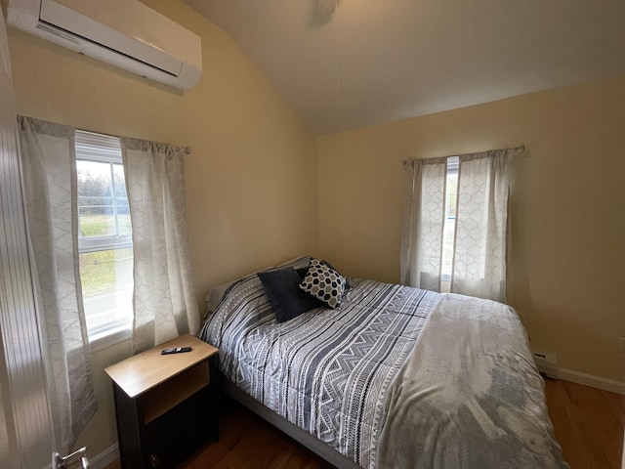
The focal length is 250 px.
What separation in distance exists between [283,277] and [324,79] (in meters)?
1.92

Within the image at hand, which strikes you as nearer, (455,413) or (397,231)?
(455,413)

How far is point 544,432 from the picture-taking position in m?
0.88

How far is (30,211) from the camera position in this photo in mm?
1117

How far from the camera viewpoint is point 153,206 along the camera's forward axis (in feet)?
5.08

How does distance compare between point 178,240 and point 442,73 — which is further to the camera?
point 442,73

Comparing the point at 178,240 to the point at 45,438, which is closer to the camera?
the point at 45,438

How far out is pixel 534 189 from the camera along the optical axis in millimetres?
2131

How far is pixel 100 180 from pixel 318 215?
2.32 m

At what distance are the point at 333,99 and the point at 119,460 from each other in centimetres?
330

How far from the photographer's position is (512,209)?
87.3 inches

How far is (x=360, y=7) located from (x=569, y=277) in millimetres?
2705

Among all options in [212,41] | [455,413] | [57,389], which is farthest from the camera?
[212,41]

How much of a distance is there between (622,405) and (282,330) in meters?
2.58

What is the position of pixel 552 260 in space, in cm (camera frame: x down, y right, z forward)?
(22, 206, 212)

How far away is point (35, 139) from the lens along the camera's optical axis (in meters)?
1.13

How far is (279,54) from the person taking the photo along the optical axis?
2.21m

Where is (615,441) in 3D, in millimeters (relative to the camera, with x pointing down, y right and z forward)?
(1286, 1889, 1533)

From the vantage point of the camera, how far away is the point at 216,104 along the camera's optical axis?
1987 mm

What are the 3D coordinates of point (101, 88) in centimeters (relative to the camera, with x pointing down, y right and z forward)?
(-81, -118, 137)

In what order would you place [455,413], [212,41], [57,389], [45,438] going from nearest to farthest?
[45,438]
[455,413]
[57,389]
[212,41]

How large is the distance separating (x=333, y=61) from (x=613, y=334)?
322 cm

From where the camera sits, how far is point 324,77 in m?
2.36
